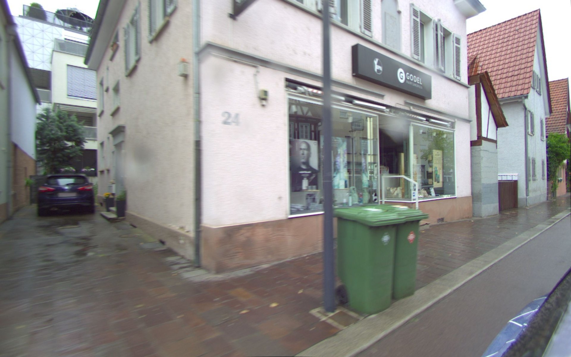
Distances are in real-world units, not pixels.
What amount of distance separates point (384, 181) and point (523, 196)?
39.5ft

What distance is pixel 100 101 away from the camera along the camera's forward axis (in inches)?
577

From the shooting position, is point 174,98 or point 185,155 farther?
point 174,98

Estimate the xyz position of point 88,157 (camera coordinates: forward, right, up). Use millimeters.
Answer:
(22476, -14715, 1290)

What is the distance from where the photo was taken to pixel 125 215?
941cm

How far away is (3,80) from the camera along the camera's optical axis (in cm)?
908

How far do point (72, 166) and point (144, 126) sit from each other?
18.5 m

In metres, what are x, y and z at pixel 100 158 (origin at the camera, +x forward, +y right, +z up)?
(14.59, -8.98, 0.81)

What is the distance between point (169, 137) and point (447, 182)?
29.7 feet

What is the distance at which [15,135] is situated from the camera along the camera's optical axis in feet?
36.7

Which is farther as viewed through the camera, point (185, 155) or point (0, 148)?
point (0, 148)

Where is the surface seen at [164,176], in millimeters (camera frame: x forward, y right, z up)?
(6435, -2554, -25)

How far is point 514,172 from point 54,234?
20046 millimetres

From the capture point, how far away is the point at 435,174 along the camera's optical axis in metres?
9.72

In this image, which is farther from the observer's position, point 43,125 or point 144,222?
point 43,125

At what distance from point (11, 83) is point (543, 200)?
27.0 meters

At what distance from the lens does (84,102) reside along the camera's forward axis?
71.8 ft

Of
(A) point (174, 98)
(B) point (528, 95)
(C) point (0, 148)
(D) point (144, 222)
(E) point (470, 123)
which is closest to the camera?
(A) point (174, 98)

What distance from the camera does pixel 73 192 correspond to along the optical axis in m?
10.8

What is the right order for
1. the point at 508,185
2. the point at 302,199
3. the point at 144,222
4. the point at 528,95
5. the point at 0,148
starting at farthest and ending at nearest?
the point at 528,95 > the point at 508,185 > the point at 0,148 > the point at 144,222 > the point at 302,199

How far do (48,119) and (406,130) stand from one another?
22241 millimetres

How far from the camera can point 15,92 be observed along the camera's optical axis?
11328mm

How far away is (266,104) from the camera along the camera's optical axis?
5149 millimetres
